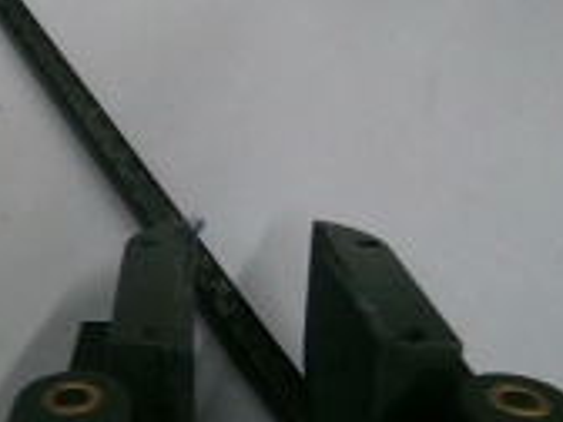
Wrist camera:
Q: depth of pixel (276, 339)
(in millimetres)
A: 114 millimetres
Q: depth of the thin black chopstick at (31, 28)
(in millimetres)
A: 133 millimetres
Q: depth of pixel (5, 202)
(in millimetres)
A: 116 millimetres
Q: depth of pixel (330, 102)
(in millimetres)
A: 142 millimetres
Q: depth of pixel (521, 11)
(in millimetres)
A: 165 millimetres
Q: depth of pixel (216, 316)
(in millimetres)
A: 112 millimetres
